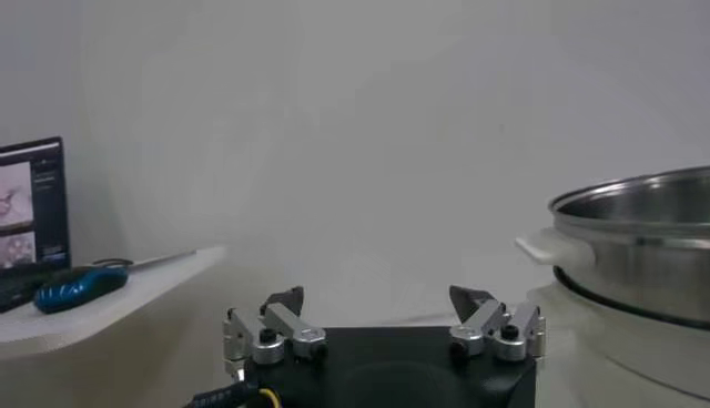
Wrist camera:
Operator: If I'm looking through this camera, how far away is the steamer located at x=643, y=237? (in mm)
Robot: 255 millimeters
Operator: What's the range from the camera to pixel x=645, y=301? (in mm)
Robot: 267 millimeters
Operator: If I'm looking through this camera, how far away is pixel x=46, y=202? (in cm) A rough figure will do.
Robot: 65 centimeters
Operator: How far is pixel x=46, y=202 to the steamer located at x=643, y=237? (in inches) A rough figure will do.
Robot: 34 inches
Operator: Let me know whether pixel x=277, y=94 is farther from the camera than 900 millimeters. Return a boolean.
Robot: false
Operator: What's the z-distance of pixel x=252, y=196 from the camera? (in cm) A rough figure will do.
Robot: 69 centimeters
